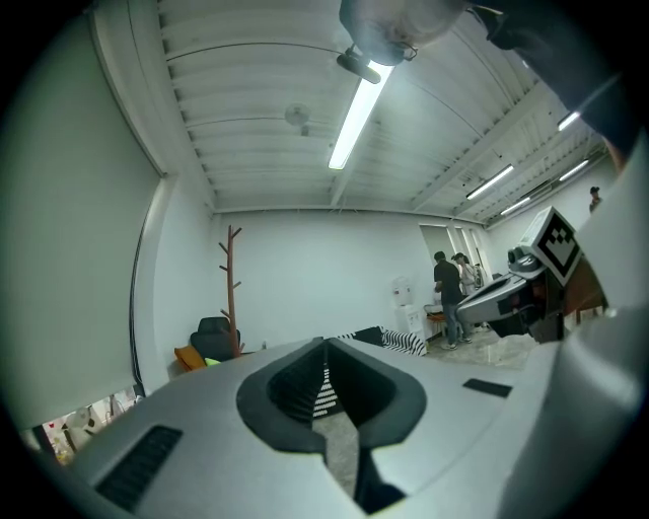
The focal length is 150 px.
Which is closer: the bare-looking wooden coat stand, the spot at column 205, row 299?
bare-looking wooden coat stand
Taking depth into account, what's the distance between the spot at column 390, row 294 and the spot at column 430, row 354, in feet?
4.1
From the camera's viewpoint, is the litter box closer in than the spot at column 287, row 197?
not in this picture
